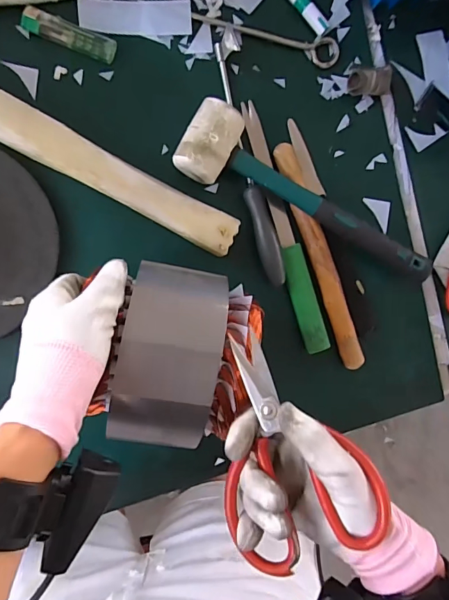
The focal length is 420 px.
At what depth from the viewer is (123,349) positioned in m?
0.293

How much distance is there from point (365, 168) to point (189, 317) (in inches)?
11.08

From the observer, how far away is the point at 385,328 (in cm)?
46.1

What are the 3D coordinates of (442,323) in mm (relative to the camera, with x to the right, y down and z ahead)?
(249, 27, 476)

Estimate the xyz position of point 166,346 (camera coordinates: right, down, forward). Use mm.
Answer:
(-42, 34, 301)

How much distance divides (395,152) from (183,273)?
0.292 m

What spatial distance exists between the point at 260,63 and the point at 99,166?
202 millimetres

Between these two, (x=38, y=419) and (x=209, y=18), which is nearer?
(x=38, y=419)

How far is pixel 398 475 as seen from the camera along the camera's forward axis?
1178 millimetres

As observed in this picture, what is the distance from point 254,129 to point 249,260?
0.137 meters

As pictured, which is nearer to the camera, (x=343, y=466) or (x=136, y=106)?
(x=343, y=466)

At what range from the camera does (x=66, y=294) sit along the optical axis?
0.297 metres

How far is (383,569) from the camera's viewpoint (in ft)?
0.907

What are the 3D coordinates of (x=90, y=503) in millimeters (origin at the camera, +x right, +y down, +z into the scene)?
(-87, 132, 271)

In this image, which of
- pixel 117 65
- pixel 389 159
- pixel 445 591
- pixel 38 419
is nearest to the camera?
pixel 38 419

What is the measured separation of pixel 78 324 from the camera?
0.276 metres

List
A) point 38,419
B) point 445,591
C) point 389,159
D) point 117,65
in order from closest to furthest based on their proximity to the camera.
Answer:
point 38,419, point 445,591, point 117,65, point 389,159

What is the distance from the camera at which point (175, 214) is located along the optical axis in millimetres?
402

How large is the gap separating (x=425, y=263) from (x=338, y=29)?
26.2 cm

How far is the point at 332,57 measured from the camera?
441 mm

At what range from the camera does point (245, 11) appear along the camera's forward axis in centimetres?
42.6

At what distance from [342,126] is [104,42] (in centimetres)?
25.6
